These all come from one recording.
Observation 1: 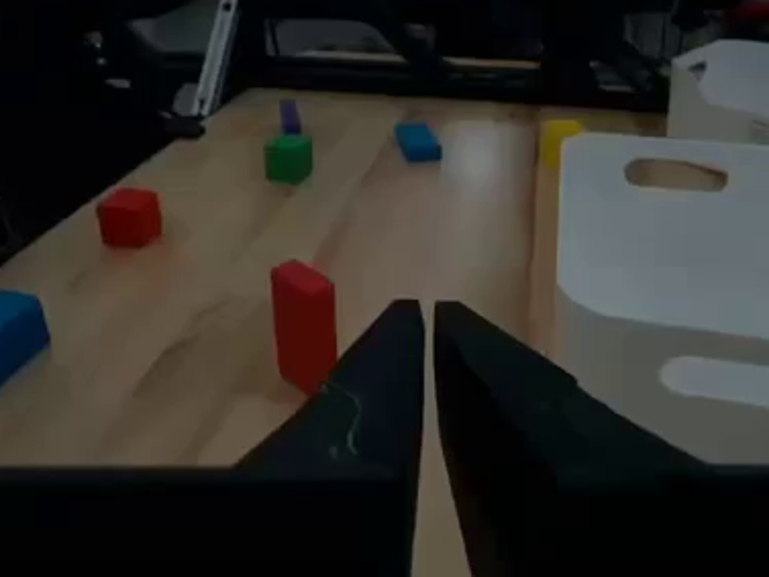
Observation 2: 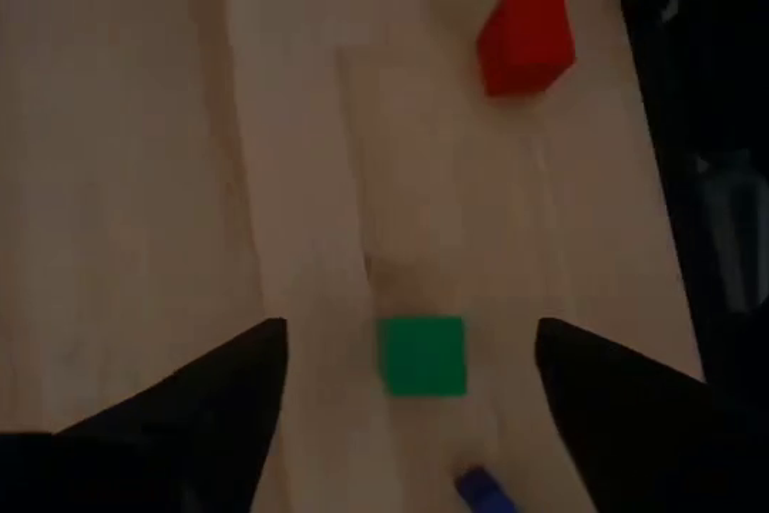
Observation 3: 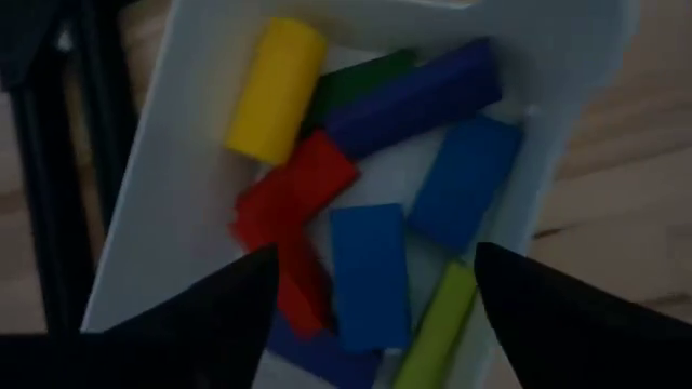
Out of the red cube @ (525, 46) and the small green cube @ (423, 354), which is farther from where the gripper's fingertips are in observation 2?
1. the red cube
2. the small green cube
1.
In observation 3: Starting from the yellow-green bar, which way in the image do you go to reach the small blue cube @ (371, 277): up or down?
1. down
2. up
2.
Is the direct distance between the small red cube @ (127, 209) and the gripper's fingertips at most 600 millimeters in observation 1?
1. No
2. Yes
2.
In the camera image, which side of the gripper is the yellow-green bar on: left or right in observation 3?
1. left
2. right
2.
